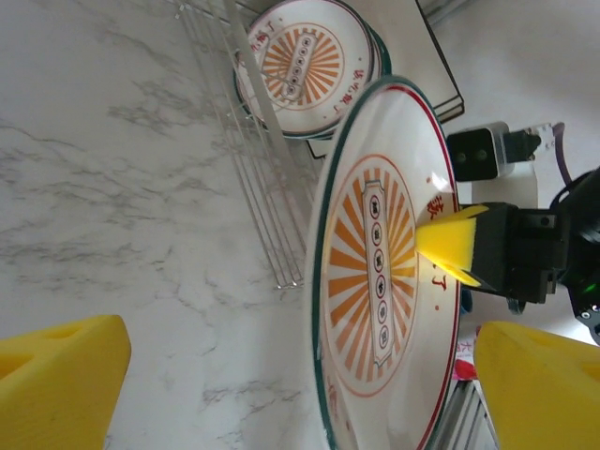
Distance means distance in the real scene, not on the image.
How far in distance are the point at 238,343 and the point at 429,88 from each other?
414 millimetres

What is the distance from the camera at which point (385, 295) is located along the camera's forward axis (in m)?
0.203

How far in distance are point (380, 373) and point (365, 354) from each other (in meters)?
0.023

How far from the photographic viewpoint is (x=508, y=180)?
0.932ft

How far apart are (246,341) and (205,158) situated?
0.203 meters

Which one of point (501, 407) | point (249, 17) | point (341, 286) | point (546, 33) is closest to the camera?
point (501, 407)

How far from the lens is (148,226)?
1.080 ft

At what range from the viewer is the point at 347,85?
0.451m

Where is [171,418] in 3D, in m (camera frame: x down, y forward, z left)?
(0.153, 0.285, 0.100)

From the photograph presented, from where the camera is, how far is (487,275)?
0.796ft

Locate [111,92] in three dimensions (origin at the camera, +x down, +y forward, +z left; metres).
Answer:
(-0.125, 0.347, 0.179)

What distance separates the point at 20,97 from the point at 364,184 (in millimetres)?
280

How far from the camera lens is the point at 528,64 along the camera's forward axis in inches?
25.71

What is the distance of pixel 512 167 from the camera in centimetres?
27.9

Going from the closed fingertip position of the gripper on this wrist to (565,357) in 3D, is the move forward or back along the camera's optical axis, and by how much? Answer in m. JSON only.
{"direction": "back", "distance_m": 0.024}

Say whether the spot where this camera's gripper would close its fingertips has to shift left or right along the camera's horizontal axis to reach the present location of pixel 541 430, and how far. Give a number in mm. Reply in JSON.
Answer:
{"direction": "right", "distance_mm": 46}

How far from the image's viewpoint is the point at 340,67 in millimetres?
454

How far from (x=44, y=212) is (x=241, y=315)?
196 millimetres

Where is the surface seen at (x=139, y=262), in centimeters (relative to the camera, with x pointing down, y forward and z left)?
(3.3, 31.1, 13.6)

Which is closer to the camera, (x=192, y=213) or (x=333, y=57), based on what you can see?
(x=192, y=213)

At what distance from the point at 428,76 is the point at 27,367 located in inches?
21.46

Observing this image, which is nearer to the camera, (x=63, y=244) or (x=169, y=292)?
(x=63, y=244)

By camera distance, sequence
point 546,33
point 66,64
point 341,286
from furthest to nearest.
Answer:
point 546,33 > point 66,64 > point 341,286

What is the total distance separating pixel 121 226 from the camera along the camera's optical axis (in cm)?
30.9

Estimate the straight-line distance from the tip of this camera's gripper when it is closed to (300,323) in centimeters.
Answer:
35.3

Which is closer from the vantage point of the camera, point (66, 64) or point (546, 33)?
point (66, 64)

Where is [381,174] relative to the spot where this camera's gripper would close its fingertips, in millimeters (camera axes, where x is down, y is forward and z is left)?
(-55, 98, -42)
